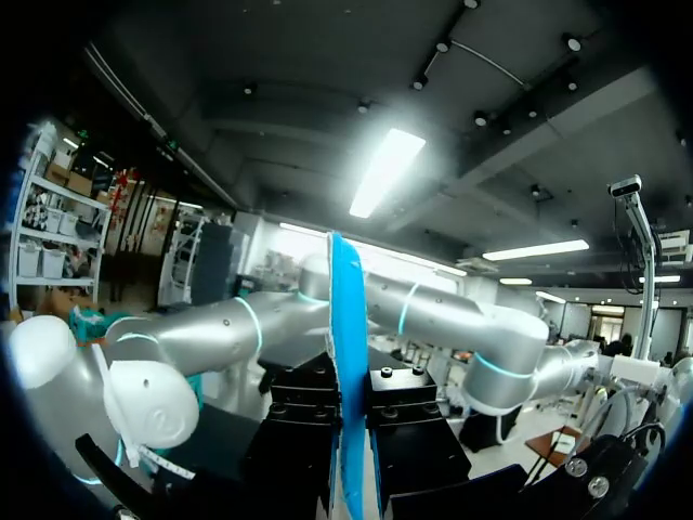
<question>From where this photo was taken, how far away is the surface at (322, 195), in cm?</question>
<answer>Around 417.1 cm.</answer>
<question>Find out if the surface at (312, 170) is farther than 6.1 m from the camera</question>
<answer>No.</answer>
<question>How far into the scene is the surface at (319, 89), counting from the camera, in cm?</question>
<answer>Around 180.2 cm.</answer>
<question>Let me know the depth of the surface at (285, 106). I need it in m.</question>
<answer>Around 2.133 m.</answer>
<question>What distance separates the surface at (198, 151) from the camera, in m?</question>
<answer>Around 2.571 m.</answer>
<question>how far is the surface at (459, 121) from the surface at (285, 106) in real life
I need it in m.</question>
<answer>Around 1.937 m.</answer>
